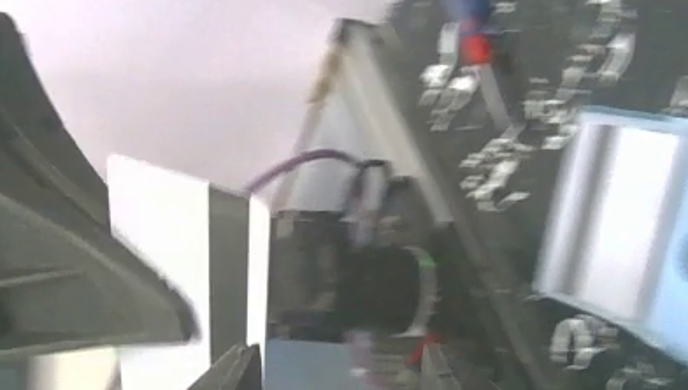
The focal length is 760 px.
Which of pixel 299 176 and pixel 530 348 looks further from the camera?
pixel 299 176

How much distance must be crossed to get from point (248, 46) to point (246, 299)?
1.867 feet

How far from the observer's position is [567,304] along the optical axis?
0.413 m

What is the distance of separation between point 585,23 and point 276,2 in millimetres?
352

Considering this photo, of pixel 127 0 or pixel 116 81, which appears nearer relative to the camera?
pixel 127 0

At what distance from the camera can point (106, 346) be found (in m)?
0.223

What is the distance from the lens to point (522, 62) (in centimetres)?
48.7

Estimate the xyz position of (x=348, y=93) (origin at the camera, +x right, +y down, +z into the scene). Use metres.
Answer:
(0.004, -0.094, 0.733)

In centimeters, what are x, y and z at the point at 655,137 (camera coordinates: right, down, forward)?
(14.0, -2.5, 34.4)

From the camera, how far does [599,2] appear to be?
0.428m

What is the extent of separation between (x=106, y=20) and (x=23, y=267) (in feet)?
1.669

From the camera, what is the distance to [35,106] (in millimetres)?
241

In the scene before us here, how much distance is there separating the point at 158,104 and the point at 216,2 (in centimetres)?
12.2

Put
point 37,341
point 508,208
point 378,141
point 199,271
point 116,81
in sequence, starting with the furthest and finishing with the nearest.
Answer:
point 116,81 → point 378,141 → point 508,208 → point 37,341 → point 199,271

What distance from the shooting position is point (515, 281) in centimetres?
45.8

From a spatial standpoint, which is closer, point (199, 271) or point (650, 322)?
point (199, 271)

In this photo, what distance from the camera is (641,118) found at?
38.2 cm

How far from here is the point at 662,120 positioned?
36.3 cm

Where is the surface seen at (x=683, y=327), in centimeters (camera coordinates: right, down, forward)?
(14.2, 5.6, 31.3)

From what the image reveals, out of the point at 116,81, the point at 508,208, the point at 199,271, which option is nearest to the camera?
the point at 199,271

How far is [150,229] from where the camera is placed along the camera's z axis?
0.212 m

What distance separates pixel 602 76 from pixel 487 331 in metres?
0.170

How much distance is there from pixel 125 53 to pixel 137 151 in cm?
11.6
